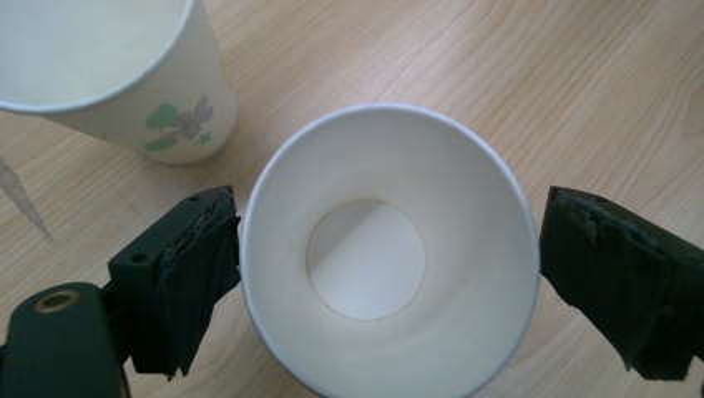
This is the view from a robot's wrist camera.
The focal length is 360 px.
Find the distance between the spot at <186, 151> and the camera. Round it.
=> approximately 15 cm
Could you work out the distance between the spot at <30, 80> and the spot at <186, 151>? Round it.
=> approximately 6 cm
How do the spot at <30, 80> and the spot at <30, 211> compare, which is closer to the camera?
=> the spot at <30, 80>
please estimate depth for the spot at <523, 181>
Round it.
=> approximately 17 cm
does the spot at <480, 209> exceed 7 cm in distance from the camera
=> yes
